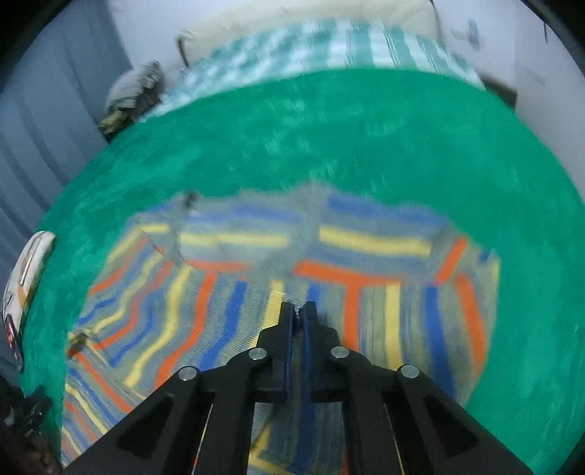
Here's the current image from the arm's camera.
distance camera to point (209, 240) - 7.3 inches
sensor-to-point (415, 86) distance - 13.5 inches
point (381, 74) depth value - 16.4 inches
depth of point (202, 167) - 10.7 inches
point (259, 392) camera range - 2.7 inches
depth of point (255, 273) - 6.2 inches
